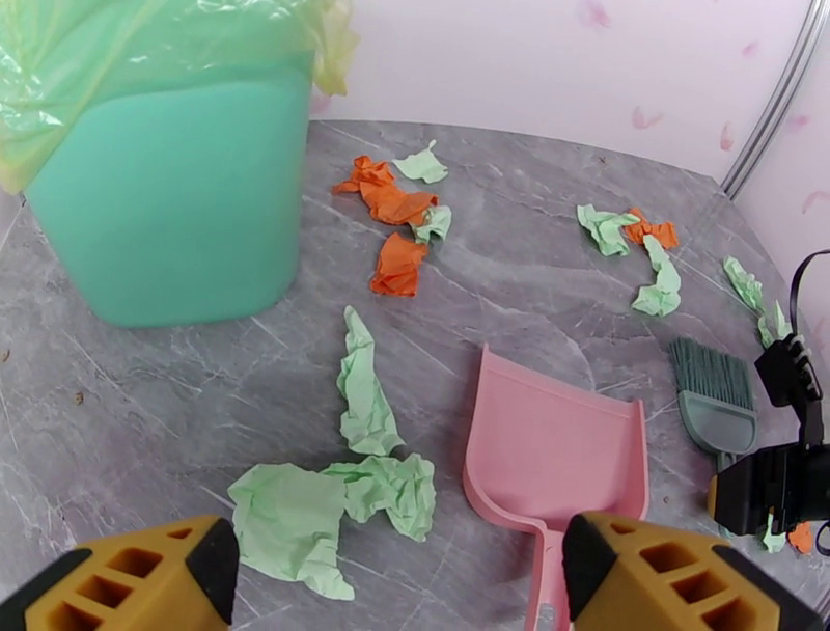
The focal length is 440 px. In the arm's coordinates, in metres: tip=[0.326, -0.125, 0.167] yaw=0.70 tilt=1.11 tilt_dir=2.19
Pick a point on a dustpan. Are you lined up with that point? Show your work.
Dustpan: at (555, 436)
Going straight down, the gripper lands at: (362, 572)
Offset right in the picture ≈ 0.133 m
Offset up in the picture ≈ 0.093 m
Picture right, in the arm's axes = (cos(yaw), sin(yaw)) = (cos(0.70), sin(0.70)) = (0.765, 0.644)
Picture up, in the arm's axes = (-sin(yaw), cos(yaw)) = (-0.644, 0.765)
Move = offset right × picture right + offset up × picture up = 0.133 × (0.765, 0.644) + 0.093 × (-0.644, 0.765) = (0.042, 0.157) m
New position = tip + move = (0.326, -0.125) + (0.042, 0.157) = (0.368, 0.032) m
Length of the move = √(0.042² + 0.157²) = 0.163 m
Lined up (within 0.02 m)? 0.163 ≥ 0.02, so no
